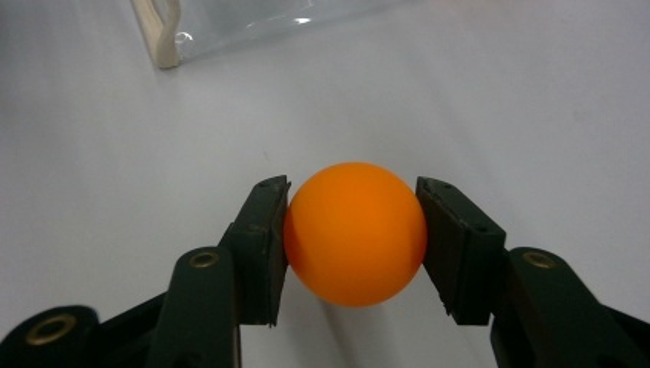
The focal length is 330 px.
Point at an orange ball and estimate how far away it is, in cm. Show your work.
Pixel: (354, 224)
Edges: (354, 163), (354, 305)
Apparent size = 305 - 163 = 142 px
Actual size ≈ 3.2 cm
Depth = focal length × actual size / apparent size = 330 × 3.2 / 142 = 7.4 cm
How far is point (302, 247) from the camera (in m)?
0.07
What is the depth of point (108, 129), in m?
0.15
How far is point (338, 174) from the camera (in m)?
0.08
